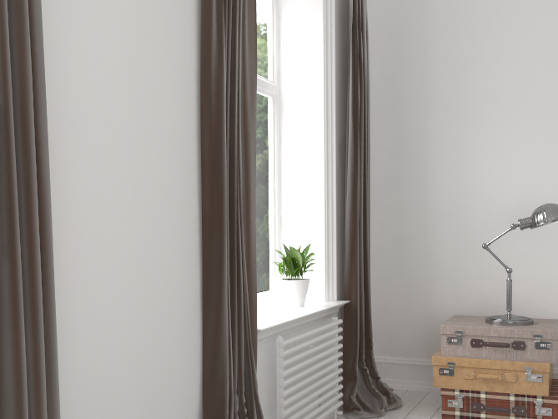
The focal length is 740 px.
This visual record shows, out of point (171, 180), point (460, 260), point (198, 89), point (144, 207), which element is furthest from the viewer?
point (460, 260)

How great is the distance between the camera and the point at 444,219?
16.4ft

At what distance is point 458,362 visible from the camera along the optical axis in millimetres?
4226

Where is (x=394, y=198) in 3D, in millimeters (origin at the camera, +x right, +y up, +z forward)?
(798, 76, 5118)

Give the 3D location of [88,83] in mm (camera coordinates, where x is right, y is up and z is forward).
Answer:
(-589, 388, 2309)

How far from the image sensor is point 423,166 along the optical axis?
5.05 m

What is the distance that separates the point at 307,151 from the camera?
177 inches

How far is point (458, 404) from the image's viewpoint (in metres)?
4.23

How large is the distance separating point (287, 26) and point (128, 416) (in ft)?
9.25

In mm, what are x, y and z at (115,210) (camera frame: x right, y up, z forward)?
(-536, -5, 2420)

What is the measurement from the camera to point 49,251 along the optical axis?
192 cm

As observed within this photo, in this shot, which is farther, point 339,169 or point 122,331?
point 339,169

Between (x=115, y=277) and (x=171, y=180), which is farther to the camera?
(x=171, y=180)

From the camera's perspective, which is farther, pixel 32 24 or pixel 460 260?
pixel 460 260

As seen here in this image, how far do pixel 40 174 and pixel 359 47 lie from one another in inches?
121

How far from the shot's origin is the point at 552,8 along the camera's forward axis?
4.75 m

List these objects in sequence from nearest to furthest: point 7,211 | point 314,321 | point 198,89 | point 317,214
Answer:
1. point 7,211
2. point 198,89
3. point 314,321
4. point 317,214

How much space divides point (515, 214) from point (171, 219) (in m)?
2.83

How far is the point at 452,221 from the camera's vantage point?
496 centimetres

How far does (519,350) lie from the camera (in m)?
4.11

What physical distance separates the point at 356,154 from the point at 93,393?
2660 mm

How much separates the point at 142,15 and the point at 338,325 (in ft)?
8.30

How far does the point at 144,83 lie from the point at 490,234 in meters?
2.99
